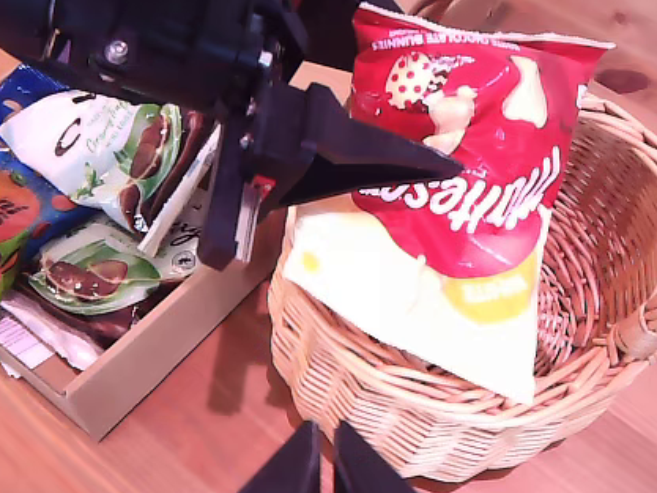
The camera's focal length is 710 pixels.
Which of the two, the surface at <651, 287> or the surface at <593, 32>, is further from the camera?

the surface at <593, 32>

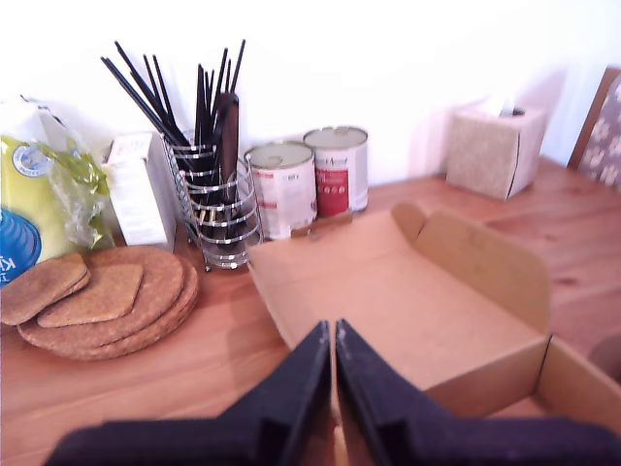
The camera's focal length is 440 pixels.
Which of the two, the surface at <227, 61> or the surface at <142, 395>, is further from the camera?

the surface at <227, 61>

